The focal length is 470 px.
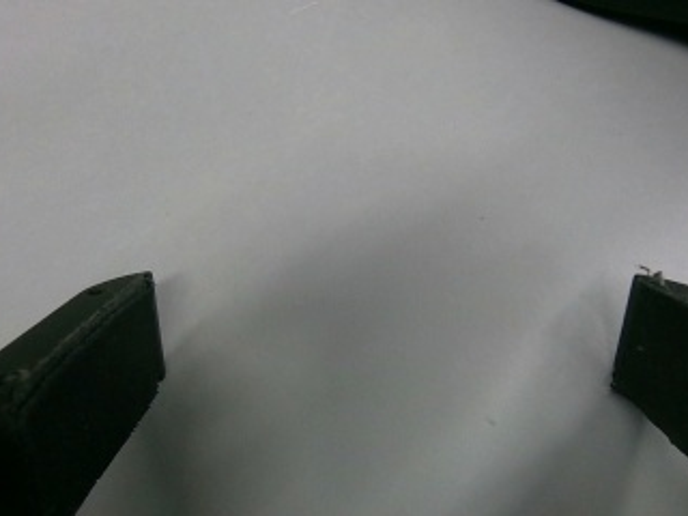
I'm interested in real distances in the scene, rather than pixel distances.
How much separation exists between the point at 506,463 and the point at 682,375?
39mm

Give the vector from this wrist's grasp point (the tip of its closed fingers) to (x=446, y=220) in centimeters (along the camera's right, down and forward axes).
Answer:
(1.6, -1.7, 0.8)

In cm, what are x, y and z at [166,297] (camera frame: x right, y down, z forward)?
(-4.3, 1.0, 11.4)

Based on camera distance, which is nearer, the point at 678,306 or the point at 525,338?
the point at 678,306

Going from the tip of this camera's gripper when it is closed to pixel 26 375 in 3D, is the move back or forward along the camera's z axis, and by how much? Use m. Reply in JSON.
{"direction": "back", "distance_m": 0.059}

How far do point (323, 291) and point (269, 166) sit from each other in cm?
4.0

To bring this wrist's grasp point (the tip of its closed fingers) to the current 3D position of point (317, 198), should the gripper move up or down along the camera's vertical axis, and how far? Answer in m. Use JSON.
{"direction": "up", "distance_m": 0.023}

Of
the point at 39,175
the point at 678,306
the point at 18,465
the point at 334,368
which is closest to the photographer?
the point at 18,465

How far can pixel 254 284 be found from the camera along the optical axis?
115 mm

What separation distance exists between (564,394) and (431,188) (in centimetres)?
6.0

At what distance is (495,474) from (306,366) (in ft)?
0.151

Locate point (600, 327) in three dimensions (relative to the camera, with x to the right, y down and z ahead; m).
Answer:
(0.060, 0.016, 0.109)

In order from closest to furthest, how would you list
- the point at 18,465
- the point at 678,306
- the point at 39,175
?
the point at 18,465 < the point at 678,306 < the point at 39,175

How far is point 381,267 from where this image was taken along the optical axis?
116 mm

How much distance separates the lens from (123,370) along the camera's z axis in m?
0.075

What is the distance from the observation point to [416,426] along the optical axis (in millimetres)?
101

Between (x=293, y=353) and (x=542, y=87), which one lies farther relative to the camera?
(x=542, y=87)

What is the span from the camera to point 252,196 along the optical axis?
125 mm

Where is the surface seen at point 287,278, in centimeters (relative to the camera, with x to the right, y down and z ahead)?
(-1.4, 0.5, 11.5)

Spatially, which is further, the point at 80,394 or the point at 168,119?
the point at 168,119

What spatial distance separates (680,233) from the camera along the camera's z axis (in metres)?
0.118

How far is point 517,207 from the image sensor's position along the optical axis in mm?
122

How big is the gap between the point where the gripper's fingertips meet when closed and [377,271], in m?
0.005

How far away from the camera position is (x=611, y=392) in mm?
103

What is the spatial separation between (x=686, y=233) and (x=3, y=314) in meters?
0.172

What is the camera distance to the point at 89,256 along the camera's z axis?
0.388 ft

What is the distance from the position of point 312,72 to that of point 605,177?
89 mm
